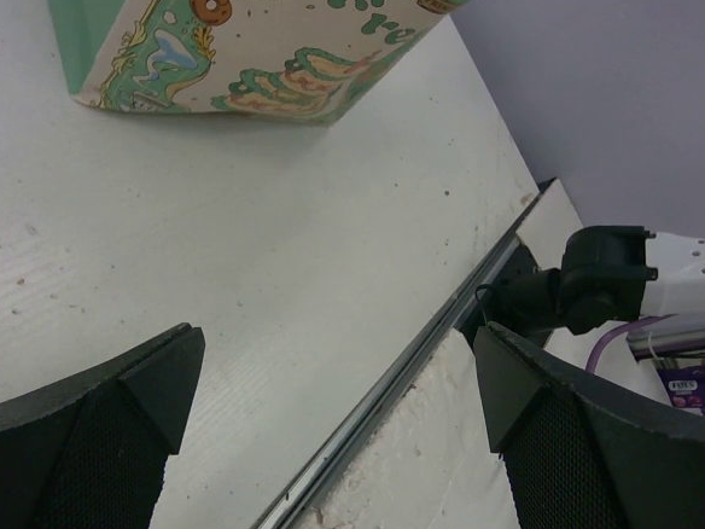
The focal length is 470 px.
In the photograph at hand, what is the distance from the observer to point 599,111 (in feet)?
2.149

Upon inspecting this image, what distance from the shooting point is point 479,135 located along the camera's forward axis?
24.26 inches

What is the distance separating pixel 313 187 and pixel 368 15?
163mm

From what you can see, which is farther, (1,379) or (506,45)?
(506,45)

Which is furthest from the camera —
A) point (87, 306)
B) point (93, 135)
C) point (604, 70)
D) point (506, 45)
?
point (506, 45)

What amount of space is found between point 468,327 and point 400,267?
0.101 metres

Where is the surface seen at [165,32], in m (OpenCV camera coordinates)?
(-0.096, -0.119, 0.244)

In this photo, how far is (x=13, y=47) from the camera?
27.0 cm

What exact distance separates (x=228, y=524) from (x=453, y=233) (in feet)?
1.165

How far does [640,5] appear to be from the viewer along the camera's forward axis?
578 mm

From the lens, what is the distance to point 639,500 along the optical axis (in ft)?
0.215

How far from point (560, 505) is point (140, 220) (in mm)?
273

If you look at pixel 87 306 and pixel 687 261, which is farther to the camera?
pixel 687 261

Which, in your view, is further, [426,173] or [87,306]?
[426,173]

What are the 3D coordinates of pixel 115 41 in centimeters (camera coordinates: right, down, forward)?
(-12.3, -11.6, 24.7)

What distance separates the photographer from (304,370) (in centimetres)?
33.6

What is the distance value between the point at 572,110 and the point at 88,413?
28.86 inches

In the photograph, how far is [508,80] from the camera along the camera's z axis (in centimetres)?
70.1

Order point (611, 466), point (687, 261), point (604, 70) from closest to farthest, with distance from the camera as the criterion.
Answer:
1. point (611, 466)
2. point (687, 261)
3. point (604, 70)

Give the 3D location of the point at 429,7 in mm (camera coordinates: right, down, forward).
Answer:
(41, -136, 252)

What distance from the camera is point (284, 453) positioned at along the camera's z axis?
30.7cm

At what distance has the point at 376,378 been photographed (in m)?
0.378

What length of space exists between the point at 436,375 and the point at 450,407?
3.4 cm
